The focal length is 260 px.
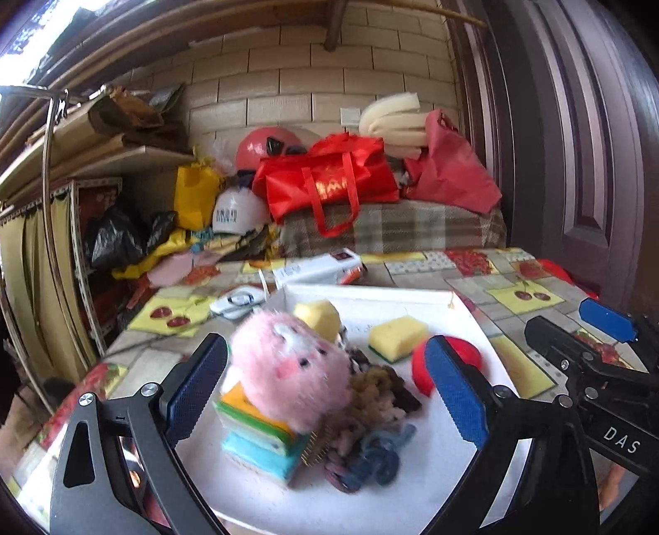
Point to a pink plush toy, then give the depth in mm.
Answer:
[294,366], 120 mm

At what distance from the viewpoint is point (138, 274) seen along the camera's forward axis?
76.8 cm

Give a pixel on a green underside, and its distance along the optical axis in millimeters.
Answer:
(398, 337), 247 millimeters

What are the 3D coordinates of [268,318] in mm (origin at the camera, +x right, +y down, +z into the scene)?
(-35, 30, 144)

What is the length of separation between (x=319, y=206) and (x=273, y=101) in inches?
23.90

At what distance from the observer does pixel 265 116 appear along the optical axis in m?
0.900

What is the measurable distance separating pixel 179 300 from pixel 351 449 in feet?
1.225

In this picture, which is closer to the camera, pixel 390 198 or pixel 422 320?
pixel 422 320

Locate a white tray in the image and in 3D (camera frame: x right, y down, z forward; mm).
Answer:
(454, 302), at (169, 47, 316)

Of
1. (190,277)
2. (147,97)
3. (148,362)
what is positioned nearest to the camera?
(148,362)

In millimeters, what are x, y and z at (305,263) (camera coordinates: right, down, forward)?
(-43, -7, 447)

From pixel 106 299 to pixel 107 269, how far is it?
0.134 metres

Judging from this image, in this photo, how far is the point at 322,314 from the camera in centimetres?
22.7

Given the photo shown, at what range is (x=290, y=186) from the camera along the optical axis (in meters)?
0.665

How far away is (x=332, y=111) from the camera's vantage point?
0.914m

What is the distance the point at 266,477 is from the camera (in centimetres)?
12.5

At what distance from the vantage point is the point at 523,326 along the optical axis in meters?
0.291

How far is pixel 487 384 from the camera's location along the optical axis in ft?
0.226

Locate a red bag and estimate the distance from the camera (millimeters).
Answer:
(329,181), 666 millimeters

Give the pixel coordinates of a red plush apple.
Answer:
(470, 358)

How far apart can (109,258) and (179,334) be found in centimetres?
65.7

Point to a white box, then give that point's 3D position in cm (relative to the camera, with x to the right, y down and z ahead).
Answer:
(319, 269), at (-1.7, 0.3, 41.9)

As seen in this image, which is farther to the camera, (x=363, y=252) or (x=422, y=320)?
(x=363, y=252)
